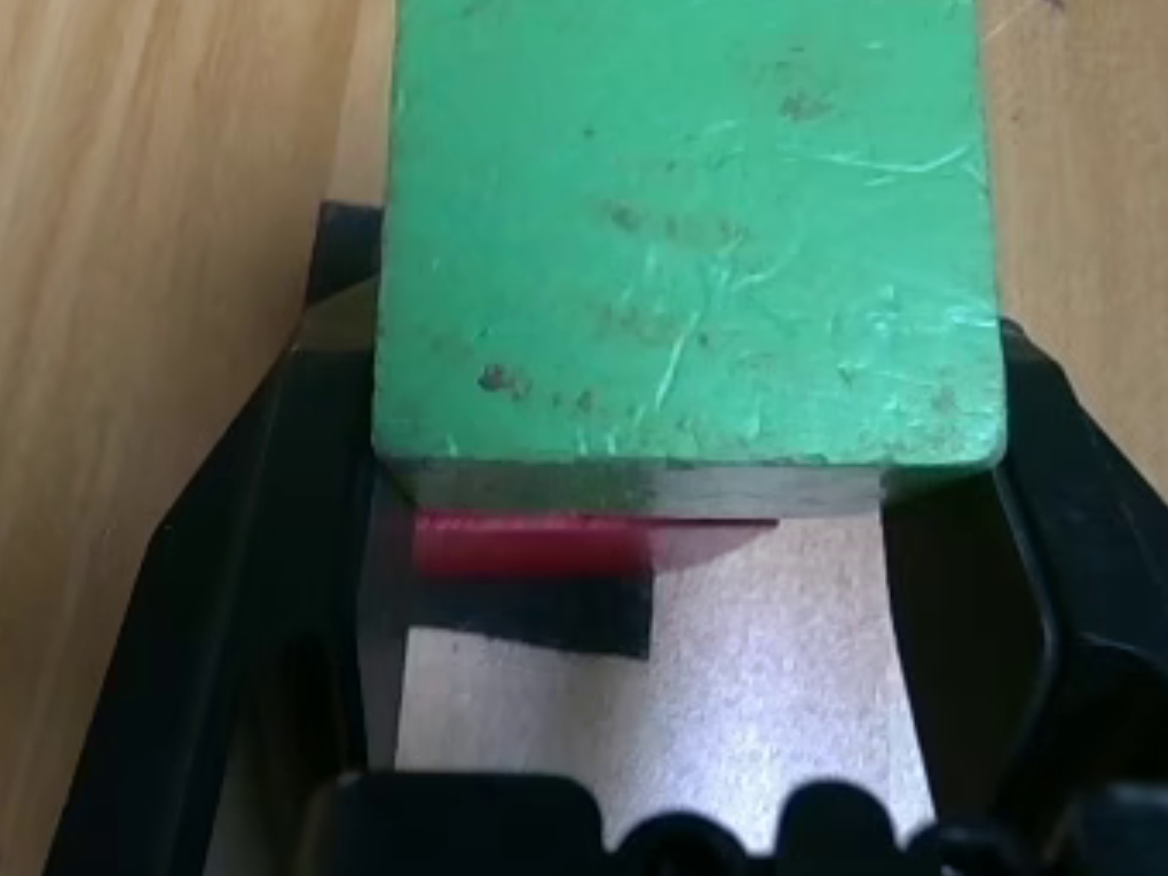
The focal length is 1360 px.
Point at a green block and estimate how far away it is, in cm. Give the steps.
Location: (688, 286)
Edge pixels: (394, 199), (988, 213)
Size in pixels = √((988 - 394)² + (213 - 199)²) = 594 px
Real size ≈ 4.0 cm
Depth = focal length · real size / size in pixels = 1360 · 4.0 / 594 = 9.2 cm
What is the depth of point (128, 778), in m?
0.072
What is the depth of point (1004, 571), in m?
0.087
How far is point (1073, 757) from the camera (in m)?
0.083
